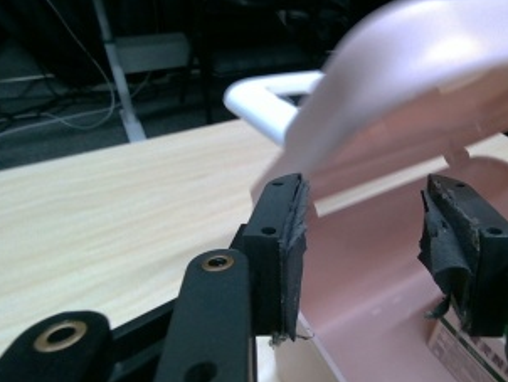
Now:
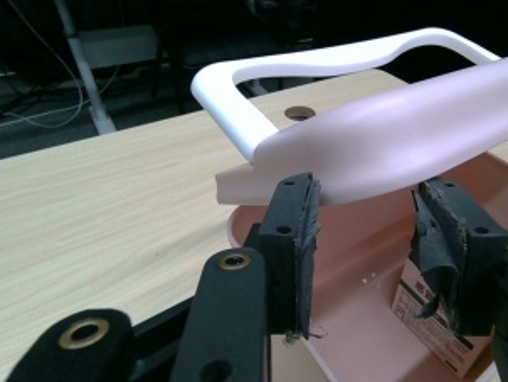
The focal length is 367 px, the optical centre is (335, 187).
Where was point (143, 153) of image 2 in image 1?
[173, 163]
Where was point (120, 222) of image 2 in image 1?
[147, 234]
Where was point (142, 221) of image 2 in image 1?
[169, 234]
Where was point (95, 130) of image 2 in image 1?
[124, 133]
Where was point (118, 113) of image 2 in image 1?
[147, 117]
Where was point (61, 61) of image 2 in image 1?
[96, 65]
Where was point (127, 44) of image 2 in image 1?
[159, 51]
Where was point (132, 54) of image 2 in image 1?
[163, 60]
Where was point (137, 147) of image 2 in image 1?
[167, 156]
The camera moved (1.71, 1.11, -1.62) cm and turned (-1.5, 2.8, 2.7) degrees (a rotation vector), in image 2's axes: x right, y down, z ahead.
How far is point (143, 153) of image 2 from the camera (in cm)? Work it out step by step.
Same point in image 1: (173, 163)
Lens distortion: small
With the camera's turn undone = (173, 163) rotated by (1.5, -2.8, -2.7) degrees = (150, 161)
Shift in y = 161 − 153 = 8 px, too small to triangulate
Estimated depth ≈ 47.1 cm
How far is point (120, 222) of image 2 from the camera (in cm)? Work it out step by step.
Same point in image 1: (147, 234)
Lens distortion: small
With the camera's turn undone = (147, 234) rotated by (1.5, -2.8, -2.7) degrees = (127, 235)
Shift in y = 235 − 222 = 13 px
Pixels from centre = 235 − 187 = 48 px
Depth = (focal length × move down − pixels from centre × move ahead) / shift = (367 × 1.11 − 48 × (-1.62)) / 13 = (407.37 − (-77.76)) / 13 = 485.13 / 13 = 37.3 cm
